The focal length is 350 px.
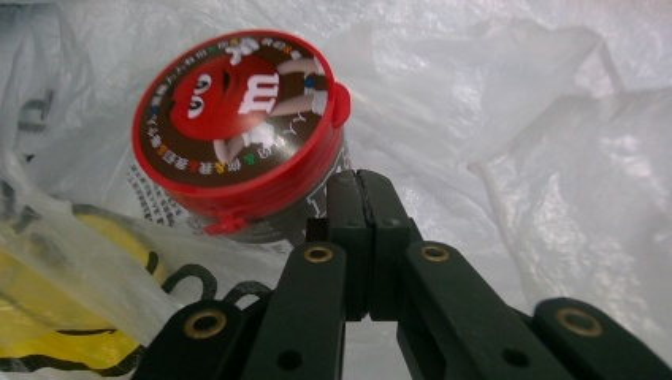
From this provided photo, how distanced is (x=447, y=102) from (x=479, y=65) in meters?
0.032

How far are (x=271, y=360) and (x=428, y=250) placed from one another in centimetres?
4.0

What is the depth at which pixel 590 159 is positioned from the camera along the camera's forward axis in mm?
161

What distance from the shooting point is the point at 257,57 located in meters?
0.108

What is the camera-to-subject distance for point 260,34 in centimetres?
11.5

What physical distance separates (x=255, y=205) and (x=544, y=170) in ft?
0.451

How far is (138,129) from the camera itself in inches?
4.11

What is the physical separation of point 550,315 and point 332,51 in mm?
191

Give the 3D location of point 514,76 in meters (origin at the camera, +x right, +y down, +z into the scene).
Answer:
(0.098, -0.062, 0.187)

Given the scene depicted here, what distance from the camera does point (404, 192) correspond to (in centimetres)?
16.3

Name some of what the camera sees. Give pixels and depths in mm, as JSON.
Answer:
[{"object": "tub", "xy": [238, 135], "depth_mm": 95}]

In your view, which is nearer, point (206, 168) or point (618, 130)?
point (206, 168)

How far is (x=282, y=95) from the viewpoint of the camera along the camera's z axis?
0.099 m

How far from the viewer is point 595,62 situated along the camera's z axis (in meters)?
0.187

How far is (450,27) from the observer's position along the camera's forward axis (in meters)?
0.209

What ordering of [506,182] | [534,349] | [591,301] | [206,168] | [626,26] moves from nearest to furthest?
[534,349], [206,168], [591,301], [506,182], [626,26]

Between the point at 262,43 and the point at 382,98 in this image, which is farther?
the point at 382,98

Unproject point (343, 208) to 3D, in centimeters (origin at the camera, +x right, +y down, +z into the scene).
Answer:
(0.2, 0.5, 8.5)
